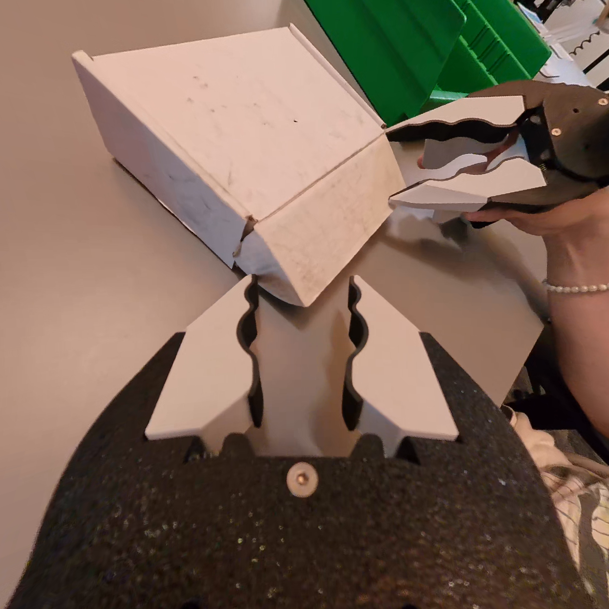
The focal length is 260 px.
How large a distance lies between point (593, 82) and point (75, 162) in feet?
17.408

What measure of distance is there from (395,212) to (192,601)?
0.905 ft

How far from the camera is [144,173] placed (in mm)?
145

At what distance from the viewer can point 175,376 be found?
76 mm

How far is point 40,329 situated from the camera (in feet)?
0.391

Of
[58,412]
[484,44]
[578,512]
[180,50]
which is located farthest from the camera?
[484,44]

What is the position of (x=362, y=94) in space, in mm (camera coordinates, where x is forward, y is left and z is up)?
(307, -70, 253)

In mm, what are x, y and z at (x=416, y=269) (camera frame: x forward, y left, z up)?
(236, -103, 32)

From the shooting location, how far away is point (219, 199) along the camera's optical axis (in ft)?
0.400

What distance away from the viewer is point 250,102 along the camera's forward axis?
5.81 inches

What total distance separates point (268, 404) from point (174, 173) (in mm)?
133

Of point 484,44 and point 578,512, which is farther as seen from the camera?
point 484,44

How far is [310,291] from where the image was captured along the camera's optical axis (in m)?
0.144

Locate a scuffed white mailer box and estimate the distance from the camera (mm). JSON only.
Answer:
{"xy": [250, 132], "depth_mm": 140}

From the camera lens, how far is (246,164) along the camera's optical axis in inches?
5.20

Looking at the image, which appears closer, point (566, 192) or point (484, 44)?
point (566, 192)

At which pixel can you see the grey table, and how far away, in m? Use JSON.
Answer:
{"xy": [66, 296], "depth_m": 0.127}

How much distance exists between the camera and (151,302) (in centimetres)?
14.1

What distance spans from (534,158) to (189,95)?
0.239 meters
